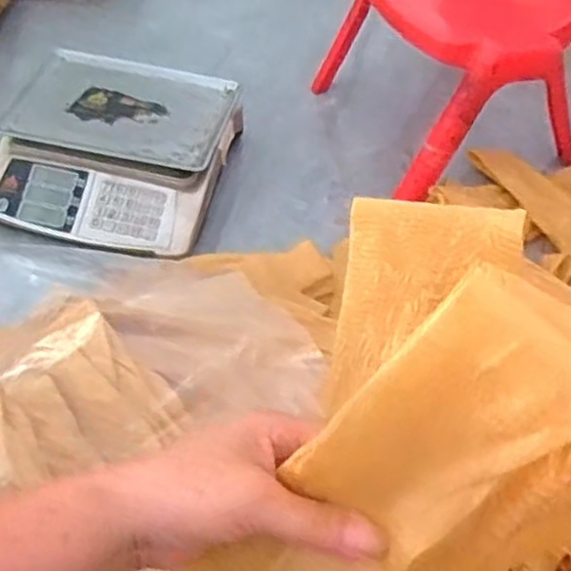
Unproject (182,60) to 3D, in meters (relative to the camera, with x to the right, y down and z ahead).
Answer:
(-0.203, -0.444, 1.375)

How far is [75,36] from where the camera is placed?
1.43 meters

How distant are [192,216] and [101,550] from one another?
0.79 meters

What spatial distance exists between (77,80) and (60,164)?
0.18m

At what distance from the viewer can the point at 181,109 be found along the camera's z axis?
3.714 feet

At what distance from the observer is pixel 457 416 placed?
29.2cm

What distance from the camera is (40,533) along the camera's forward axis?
0.31m

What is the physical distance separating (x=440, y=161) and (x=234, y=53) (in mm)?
522

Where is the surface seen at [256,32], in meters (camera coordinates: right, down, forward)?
(-0.060, -0.524, 1.441)

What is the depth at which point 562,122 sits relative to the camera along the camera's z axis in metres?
1.17

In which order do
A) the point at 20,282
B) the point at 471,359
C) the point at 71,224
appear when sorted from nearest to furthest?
the point at 471,359
the point at 20,282
the point at 71,224

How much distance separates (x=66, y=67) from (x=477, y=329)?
1.08m

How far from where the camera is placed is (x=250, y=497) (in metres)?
0.33

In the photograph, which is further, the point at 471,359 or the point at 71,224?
the point at 71,224

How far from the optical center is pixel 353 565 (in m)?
0.34

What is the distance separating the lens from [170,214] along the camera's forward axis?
1060mm

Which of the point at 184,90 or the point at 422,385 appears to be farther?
the point at 184,90

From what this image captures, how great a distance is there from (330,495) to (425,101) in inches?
50.69

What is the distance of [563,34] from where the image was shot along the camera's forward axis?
1103 millimetres

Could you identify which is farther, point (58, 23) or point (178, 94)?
point (58, 23)

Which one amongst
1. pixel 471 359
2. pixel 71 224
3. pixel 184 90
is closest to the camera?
pixel 471 359

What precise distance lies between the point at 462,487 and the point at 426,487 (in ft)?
0.06

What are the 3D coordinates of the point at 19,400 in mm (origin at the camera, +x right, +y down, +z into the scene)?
(-255, 110, 688)
